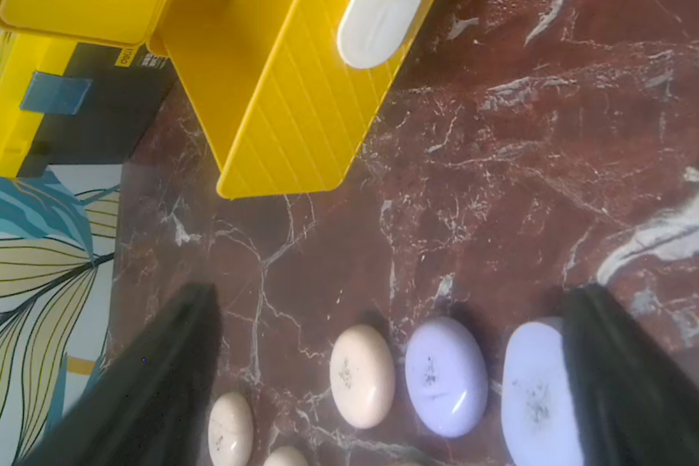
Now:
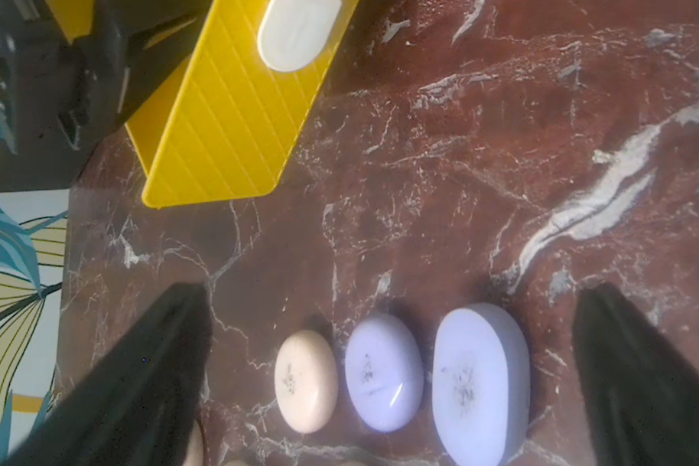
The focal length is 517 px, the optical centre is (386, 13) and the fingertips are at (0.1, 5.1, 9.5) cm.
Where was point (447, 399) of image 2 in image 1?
[519, 413]
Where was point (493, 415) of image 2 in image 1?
[569, 436]
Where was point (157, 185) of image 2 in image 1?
[231, 176]
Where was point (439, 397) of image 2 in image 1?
[509, 410]
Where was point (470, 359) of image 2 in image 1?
[545, 375]
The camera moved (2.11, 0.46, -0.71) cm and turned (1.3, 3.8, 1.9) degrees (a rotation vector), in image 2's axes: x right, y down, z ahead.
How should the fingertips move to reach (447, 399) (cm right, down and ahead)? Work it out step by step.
Match in image 1: (519, 413)
Lens distortion: small
Corrected for the turn = (519, 413) rotated by (-1.3, -3.8, -1.9) degrees = (498, 421)
Disparity in x = 498 - 447 = 51 px
Pixels from centre = 498 - 386 = 112 px
Depth = (focal length · move right - pixels from centre · move ahead) / disparity = (517 · 2.11 - 112 · (-0.71)) / 51 = (1090.87 - (-79.52)) / 51 = 1170.39 / 51 = 22.9 cm
Right of the camera ≈ 2.7 cm
Down from the camera ≈ 16.0 cm
Offset = (right, down, depth) - fingertips = (2.7, 16.0, 22.9) - (0.1, 5.1, 9.5) = (2.6, 10.9, 13.4) cm
Between the fingers? no
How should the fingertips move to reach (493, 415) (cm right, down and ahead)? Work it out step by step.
Match in image 1: (569, 436)
Lens distortion: small
Corrected for the turn = (569, 436) rotated by (-1.3, -3.8, -1.9) degrees = (548, 441)
Disparity in x = 548 - 493 = 55 px
Pixels from centre = 548 - 386 = 162 px
Depth = (focal length · move right - pixels from centre · move ahead) / disparity = (517 · 2.11 - 162 · (-0.71)) / 55 = (1090.87 - (-115.02)) / 55 = 1205.89 / 55 = 21.9 cm
Right of the camera ≈ 4.6 cm
Down from the camera ≈ 16.0 cm
Offset = (right, down, depth) - fingertips = (4.6, 16.0, 21.9) - (0.1, 5.1, 9.5) = (4.5, 10.9, 12.4) cm
Between the fingers? no
